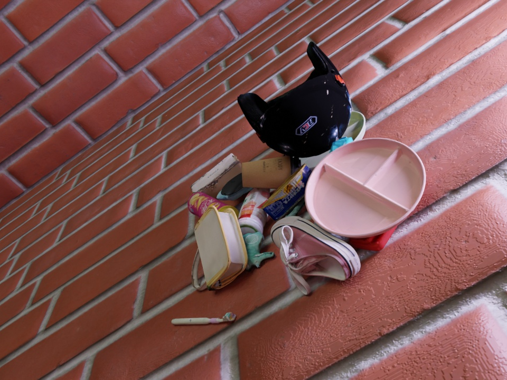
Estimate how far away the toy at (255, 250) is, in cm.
106.4
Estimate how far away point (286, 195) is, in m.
1.090
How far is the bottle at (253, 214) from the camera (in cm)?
118.0
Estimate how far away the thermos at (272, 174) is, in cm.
118.6
